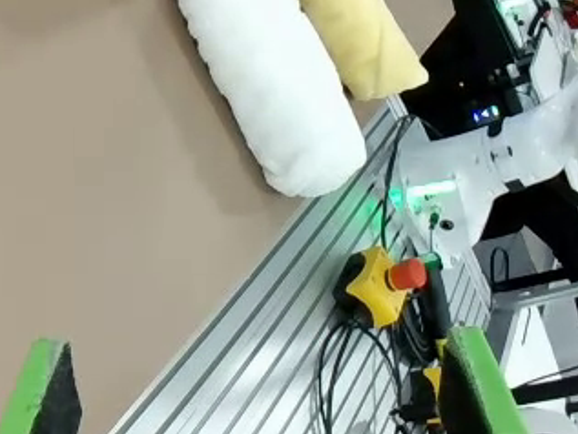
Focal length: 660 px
Identify the one closer to the camera: the spot at (484, 15) or the spot at (237, 378).
A: the spot at (484, 15)
B: the spot at (237, 378)
B
Find how much deeper the spot at (411, 177) is than the spot at (301, 68) in this image.
A: 81.6 inches
B: 42.4 inches
C: 157.0 inches
D: 22.1 inches
D
what is distance of the spot at (154, 221) to the camera
A: 27.8 inches
B: 16.7 inches
B
